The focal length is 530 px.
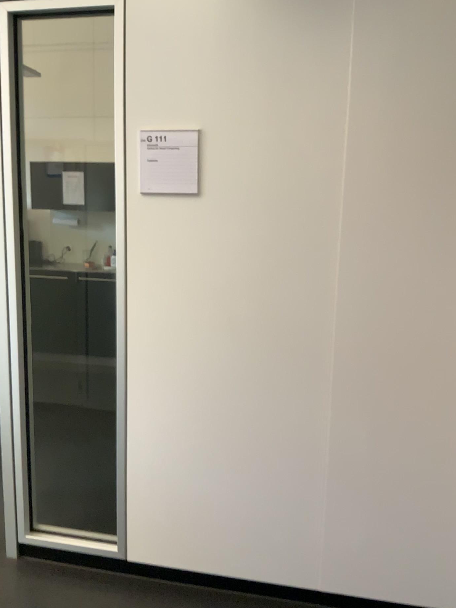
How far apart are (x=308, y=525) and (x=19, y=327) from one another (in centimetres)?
132

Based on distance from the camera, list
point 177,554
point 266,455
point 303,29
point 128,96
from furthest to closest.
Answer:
1. point 177,554
2. point 266,455
3. point 128,96
4. point 303,29

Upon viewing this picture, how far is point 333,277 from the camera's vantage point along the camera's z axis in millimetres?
1786

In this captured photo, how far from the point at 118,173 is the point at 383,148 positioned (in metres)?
0.91

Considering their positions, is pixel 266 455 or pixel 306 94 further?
pixel 266 455

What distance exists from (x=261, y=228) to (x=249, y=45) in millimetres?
588

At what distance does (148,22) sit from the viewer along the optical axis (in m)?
1.76

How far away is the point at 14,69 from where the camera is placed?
6.28 ft

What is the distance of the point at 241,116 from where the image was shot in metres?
1.76

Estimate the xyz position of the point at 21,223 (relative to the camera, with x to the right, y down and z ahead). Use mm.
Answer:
(-786, -308, 2026)

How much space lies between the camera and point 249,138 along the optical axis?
1.77 m

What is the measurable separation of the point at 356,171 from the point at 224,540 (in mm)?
1415

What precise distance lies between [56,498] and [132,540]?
0.79 meters

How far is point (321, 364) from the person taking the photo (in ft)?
6.04

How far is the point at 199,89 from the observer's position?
177cm

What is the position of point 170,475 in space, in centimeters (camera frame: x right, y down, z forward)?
(-22, 65, 202)

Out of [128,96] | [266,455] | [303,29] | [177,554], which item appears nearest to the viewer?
[303,29]

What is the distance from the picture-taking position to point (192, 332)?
6.27 feet

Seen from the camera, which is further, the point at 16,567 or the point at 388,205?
the point at 16,567

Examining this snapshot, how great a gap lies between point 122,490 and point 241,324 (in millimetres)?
808

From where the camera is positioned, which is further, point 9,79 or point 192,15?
point 9,79

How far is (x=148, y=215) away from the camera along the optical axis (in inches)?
73.9

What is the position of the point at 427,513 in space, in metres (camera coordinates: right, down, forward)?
(0.69, 0.72, 1.85)
